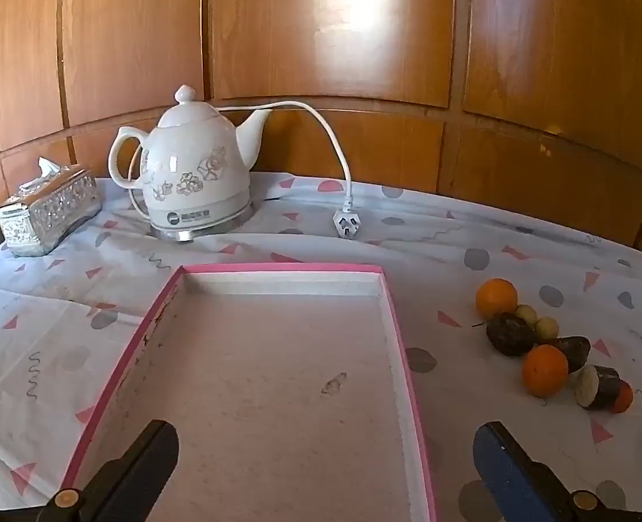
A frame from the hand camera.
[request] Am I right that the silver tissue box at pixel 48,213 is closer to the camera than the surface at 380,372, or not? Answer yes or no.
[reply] no
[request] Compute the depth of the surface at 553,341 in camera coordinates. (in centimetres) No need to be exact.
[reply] 25 centimetres
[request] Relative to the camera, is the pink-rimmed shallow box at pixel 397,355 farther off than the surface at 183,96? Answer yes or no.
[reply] no
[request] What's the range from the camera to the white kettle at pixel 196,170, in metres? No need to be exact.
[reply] 0.39 metres
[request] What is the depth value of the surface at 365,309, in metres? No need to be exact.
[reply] 0.30 metres
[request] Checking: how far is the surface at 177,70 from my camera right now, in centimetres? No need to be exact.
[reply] 50 centimetres
